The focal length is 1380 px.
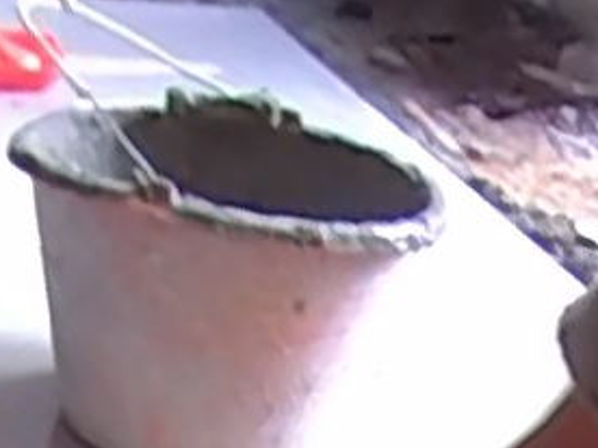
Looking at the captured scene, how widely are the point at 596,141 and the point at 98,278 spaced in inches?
45.99

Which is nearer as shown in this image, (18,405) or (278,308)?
(278,308)

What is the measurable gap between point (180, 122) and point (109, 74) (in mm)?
811

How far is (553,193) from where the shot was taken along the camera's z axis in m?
1.680

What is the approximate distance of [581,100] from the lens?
1.966 metres

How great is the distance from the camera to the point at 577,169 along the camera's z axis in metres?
1.758

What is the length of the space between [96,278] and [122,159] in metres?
0.182

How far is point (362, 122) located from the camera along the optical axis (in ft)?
6.032

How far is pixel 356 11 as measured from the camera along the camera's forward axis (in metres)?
2.317

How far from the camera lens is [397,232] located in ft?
2.656

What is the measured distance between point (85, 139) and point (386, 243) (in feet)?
0.825

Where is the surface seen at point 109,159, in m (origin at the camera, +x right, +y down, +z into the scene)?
(-0.136, -0.047, 0.989)

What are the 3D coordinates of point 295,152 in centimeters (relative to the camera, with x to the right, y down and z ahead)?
(-0.2, -5.0, 96.7)

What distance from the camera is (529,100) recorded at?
199.3 centimetres

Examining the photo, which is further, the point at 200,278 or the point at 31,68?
the point at 31,68

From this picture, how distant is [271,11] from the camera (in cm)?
218.7

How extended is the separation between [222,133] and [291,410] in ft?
0.699

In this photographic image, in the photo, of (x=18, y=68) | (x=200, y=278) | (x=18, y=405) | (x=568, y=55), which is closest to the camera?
(x=200, y=278)

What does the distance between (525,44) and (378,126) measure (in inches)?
15.81

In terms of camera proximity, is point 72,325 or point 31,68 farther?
point 31,68

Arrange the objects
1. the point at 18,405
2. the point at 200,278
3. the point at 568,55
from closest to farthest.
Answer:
1. the point at 200,278
2. the point at 18,405
3. the point at 568,55

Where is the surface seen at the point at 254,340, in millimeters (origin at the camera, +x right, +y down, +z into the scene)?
(-26, 69, 817)

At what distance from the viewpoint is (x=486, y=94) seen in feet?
6.667
